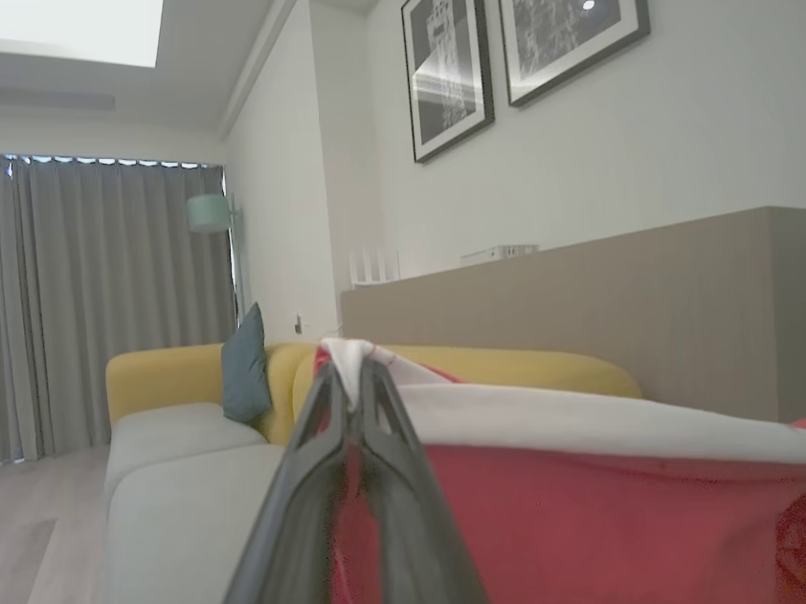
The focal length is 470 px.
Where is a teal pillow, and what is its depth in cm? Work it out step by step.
Pixel: (245, 382)
Endpoints: (238, 327), (249, 421)
Apparent span = √((249 - 238)² + (421 - 327)²) = 95 px
Actual span ≈ 41.5 cm
Depth = focal length · actual span / apparent span = 470 · 41.5 / 95 = 205.3 cm
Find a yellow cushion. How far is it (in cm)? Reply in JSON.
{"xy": [496, 368], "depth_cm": 84.4}
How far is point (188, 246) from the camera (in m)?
3.678
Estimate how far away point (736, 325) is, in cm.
71.1
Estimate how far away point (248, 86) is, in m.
2.974
